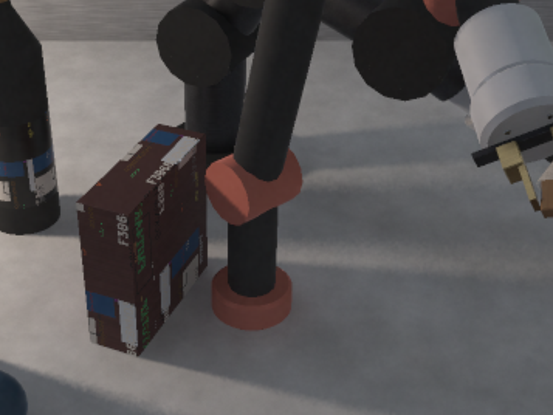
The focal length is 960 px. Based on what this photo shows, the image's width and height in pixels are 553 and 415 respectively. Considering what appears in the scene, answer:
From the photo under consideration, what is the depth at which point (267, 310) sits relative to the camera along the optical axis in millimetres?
1039

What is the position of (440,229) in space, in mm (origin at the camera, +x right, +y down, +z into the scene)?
(210, 29, 1227)

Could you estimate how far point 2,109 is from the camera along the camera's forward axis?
3.583ft

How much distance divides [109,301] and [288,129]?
0.260 metres

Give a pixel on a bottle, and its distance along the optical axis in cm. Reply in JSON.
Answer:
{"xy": [11, 116], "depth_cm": 110.0}

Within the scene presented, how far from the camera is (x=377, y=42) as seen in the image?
40.57 inches

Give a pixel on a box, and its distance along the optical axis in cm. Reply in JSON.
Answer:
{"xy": [144, 237], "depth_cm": 95.9}

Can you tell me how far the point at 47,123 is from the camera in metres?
1.143

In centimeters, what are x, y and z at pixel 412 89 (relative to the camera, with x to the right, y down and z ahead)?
(14.8, -12.9, 104.1)

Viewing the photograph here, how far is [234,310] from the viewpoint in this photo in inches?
40.92

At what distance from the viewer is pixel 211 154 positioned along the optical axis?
1300 mm

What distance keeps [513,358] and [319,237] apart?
29.2cm

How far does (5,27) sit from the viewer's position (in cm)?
106.0

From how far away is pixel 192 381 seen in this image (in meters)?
0.988
